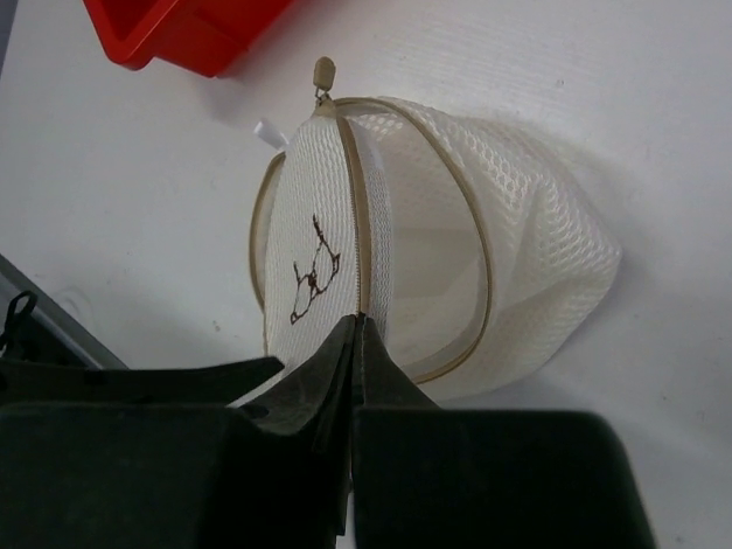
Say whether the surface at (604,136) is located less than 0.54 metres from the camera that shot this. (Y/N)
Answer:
Y
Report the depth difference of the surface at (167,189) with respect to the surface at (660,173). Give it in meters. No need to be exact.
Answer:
0.16
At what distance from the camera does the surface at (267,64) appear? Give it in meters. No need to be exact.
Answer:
0.33
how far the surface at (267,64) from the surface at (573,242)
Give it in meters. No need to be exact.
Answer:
0.25
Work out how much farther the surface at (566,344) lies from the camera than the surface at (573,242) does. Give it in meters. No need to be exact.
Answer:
0.05
